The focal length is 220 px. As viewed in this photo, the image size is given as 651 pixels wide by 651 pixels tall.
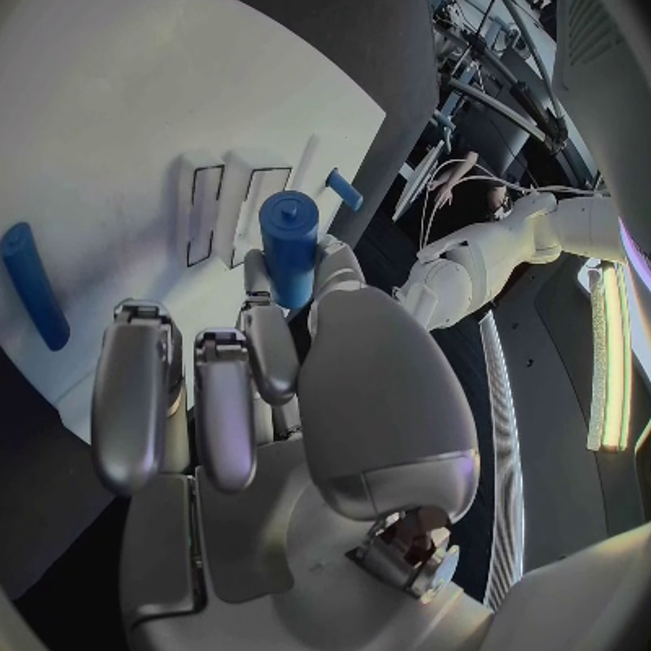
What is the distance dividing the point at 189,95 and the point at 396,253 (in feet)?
7.37

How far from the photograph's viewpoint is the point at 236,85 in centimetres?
7.4

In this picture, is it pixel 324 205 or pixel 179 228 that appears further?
pixel 324 205

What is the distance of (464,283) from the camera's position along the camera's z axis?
291mm

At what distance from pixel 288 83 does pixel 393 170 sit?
0.50 m

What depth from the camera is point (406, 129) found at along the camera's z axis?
0.37 meters

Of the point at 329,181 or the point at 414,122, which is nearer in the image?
the point at 329,181

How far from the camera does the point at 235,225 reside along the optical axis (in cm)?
12.4

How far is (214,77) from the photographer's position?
0.06 meters

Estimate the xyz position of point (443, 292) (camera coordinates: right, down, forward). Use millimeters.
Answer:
(172, -37, 293)

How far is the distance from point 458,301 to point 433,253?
71 mm

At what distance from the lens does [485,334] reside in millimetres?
2582

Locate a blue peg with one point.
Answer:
[38, 282]

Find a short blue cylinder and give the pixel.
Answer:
[292,241]

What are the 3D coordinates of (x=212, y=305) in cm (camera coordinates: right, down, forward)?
(-10.6, -1.5, 18.8)

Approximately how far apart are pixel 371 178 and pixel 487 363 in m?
2.75

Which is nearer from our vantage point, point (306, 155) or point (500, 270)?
point (306, 155)

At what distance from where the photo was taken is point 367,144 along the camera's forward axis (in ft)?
0.84

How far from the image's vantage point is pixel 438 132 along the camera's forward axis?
1211 millimetres
